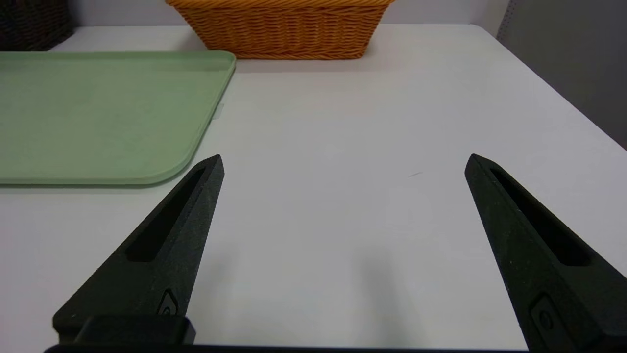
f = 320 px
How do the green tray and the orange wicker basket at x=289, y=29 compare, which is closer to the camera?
green tray
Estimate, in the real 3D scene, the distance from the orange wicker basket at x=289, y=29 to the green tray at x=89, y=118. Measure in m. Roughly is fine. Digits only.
0.26
